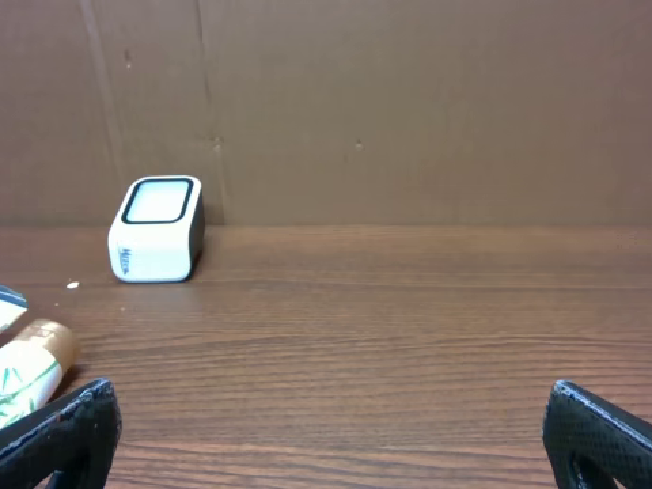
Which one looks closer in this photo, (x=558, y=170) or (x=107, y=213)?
(x=558, y=170)

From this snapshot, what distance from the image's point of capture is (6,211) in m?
0.67

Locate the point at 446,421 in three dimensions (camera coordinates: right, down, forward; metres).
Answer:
(0.087, 0.127, 0.315)

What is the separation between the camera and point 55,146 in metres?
0.62

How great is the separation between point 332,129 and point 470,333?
32.5 cm

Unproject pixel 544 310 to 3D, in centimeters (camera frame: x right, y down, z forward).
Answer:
(21.9, 6.6, 43.8)

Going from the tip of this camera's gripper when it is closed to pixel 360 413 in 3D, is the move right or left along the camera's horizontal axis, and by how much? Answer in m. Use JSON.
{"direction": "right", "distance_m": 0.025}

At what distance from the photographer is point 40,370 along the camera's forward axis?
0.33 m

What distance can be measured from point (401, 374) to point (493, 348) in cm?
9.1

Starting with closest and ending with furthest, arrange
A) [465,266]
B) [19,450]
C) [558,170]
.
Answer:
[19,450] < [465,266] < [558,170]

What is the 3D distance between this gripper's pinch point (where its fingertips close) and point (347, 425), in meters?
0.24

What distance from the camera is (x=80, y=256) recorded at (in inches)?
22.41

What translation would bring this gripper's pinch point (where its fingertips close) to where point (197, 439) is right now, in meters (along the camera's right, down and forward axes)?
(-0.090, 0.101, 0.212)

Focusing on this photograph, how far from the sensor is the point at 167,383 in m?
0.36

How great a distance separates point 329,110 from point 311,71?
0.05 metres

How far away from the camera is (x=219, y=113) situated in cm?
58.8

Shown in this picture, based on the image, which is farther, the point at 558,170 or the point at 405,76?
the point at 558,170

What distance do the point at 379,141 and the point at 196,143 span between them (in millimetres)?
252

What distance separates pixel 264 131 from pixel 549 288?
15.84 inches

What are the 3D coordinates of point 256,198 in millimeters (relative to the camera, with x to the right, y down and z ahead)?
(-101, -66, 640)

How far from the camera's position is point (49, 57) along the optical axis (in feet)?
1.86

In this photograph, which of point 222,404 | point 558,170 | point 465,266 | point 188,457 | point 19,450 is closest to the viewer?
point 19,450

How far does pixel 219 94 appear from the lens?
57.8 centimetres

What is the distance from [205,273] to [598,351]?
409 mm

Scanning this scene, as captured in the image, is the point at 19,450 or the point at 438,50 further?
the point at 438,50

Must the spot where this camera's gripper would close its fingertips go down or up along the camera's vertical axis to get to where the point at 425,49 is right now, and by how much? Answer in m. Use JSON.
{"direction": "up", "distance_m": 0.276}

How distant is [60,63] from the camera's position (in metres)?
0.57
